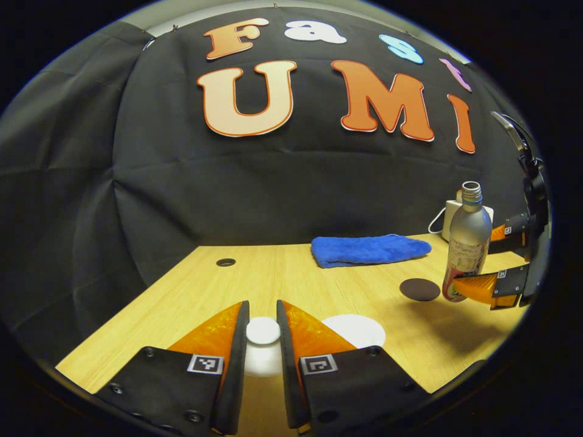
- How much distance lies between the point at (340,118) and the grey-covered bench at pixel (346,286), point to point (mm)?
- This photo doesn't show any grey-covered bench.
- farther from camera: the point at (268,241) than the point at (403,269)? Write 1 for yes and 0 for no.
- 1
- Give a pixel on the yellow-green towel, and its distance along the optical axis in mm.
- I'd need a view that shows the yellow-green towel, and this one doesn't.
- I'm trying to figure out how much farther back the folded blue towel at pixel (370,249) is than the point at (306,332). Any idea (mm)?
- I'd say 413 millimeters.
